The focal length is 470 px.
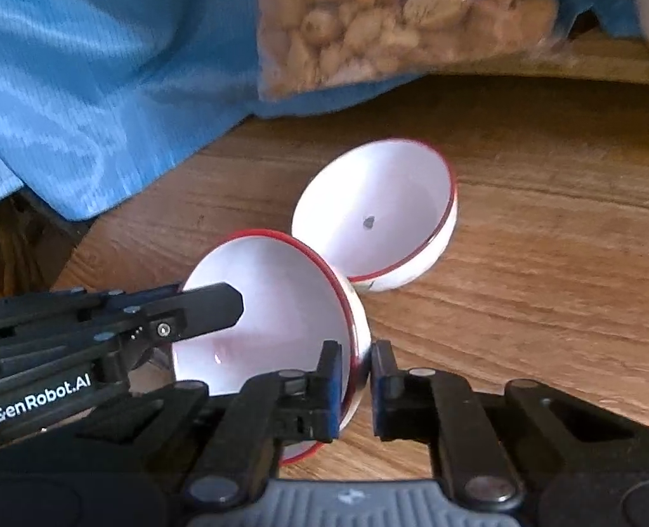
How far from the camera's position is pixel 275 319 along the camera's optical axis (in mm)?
171

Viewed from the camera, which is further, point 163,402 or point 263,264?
point 263,264

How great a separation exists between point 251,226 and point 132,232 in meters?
0.15

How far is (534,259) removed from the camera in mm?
207

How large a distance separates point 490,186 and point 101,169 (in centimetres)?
36.6

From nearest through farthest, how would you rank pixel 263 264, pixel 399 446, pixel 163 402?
pixel 163 402 → pixel 263 264 → pixel 399 446

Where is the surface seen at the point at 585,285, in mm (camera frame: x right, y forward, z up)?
(117, 187, -11)

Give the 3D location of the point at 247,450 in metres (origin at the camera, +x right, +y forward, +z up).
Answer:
(-0.012, 0.068, -0.029)

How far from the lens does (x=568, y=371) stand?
0.17 m

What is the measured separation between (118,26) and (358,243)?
299mm

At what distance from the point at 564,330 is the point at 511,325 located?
0.02 m

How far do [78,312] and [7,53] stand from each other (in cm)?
31.3

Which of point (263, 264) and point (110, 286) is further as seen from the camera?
point (110, 286)

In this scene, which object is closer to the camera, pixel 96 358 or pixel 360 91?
pixel 96 358

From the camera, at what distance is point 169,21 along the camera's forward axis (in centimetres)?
35.4

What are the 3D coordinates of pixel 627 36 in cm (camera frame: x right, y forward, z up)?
(13.6, 16.1, 10.2)

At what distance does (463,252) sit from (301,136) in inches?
6.97

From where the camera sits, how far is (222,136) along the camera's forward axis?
0.41 metres

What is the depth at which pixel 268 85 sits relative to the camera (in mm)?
252

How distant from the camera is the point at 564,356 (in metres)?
0.18

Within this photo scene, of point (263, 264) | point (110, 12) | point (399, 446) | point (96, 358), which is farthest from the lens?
point (110, 12)

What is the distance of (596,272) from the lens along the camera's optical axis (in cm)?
18.7

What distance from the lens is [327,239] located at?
10.06 inches
